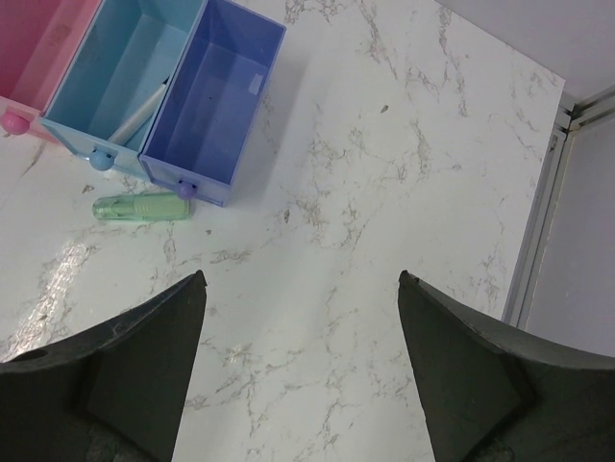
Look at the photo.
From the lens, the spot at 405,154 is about 43.6cm away.
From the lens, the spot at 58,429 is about 6.1cm away.
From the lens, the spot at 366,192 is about 41.7cm away.
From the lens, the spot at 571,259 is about 47.2cm away.
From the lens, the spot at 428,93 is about 45.6cm away.
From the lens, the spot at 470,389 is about 8.6cm away.
